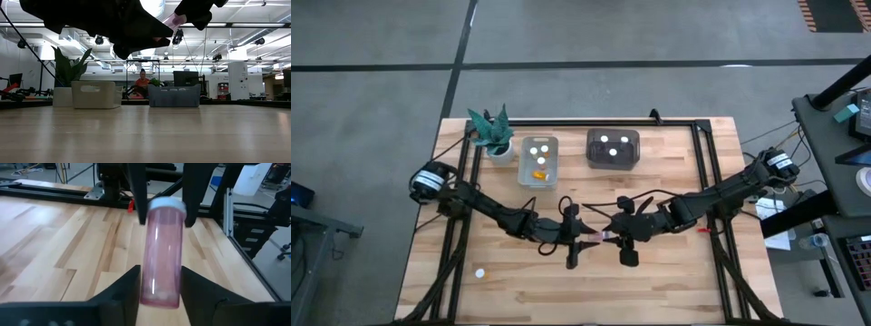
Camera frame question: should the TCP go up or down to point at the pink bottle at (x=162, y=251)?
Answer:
Up
